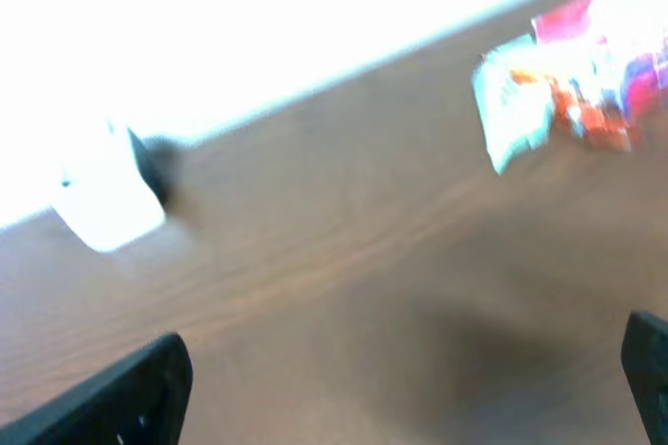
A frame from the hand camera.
the pale green packet forward separation from the fingertips along the approach axis (meters): 0.307
L/R of the pale green packet w.r.t. gripper: right
